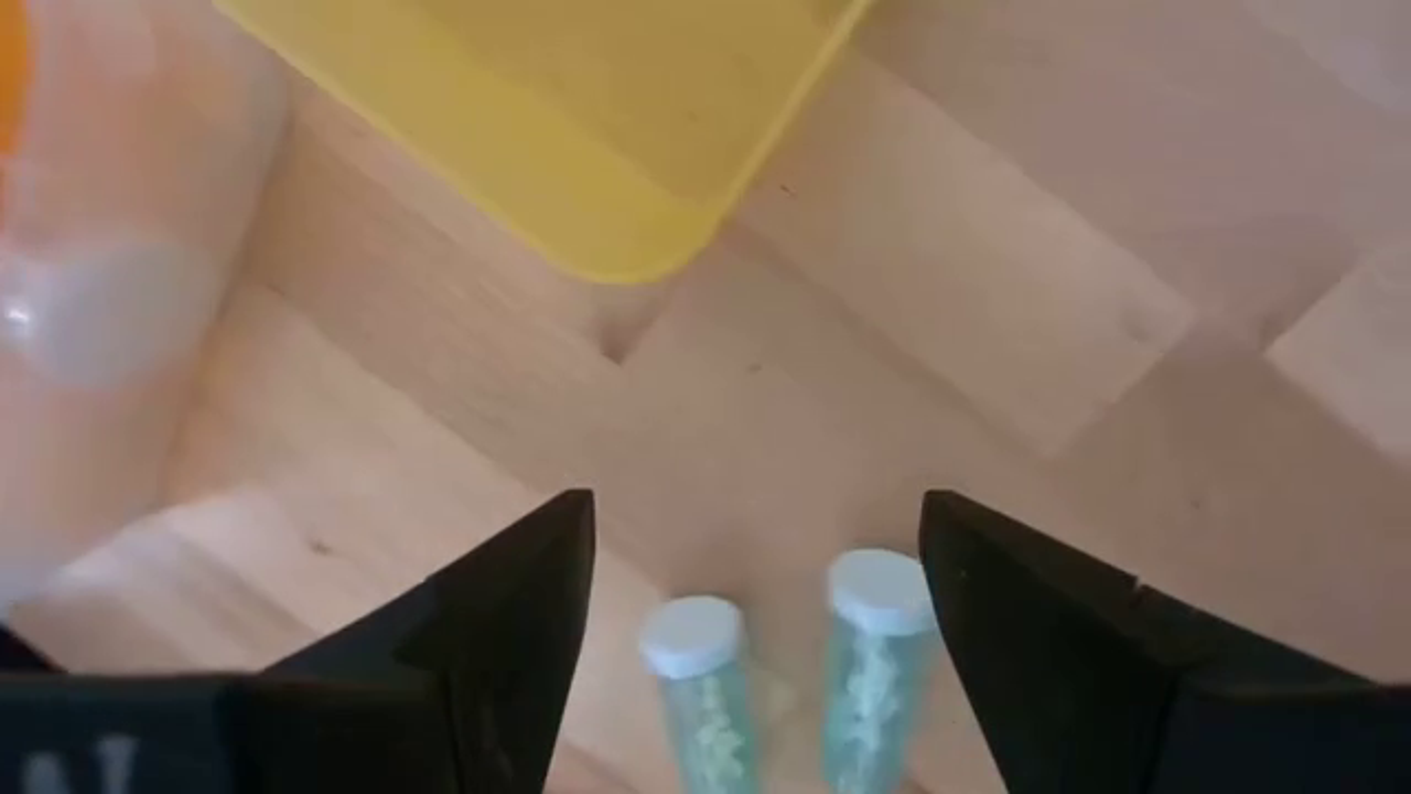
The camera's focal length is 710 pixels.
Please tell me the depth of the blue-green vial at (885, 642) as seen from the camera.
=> 17.4 cm
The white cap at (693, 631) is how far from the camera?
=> 18.7 cm
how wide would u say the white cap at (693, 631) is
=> 2.8 cm
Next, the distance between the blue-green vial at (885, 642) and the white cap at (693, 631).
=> 4.9 cm
